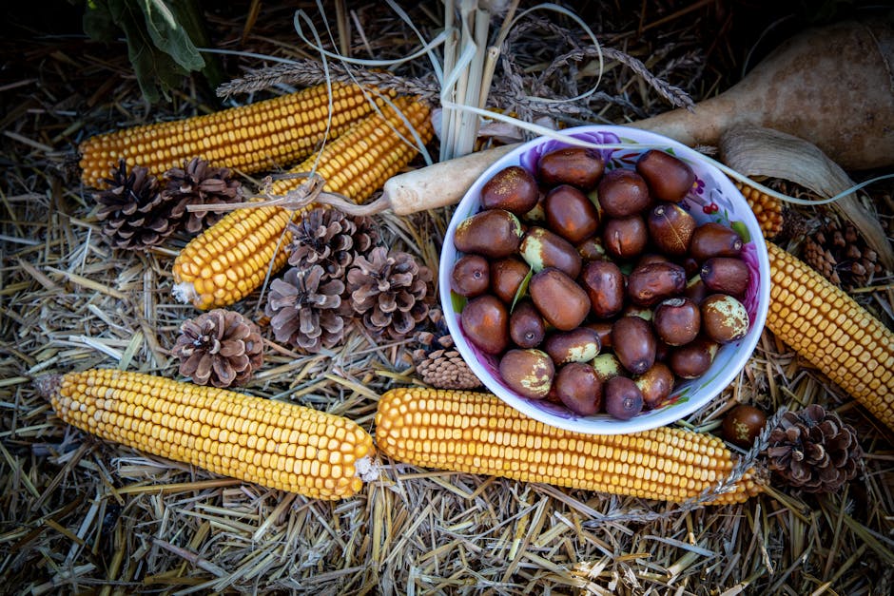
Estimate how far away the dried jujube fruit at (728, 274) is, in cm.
35.1
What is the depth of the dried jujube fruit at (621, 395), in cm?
34.0
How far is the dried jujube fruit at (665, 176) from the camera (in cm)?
36.0
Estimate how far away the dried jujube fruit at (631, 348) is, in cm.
34.6
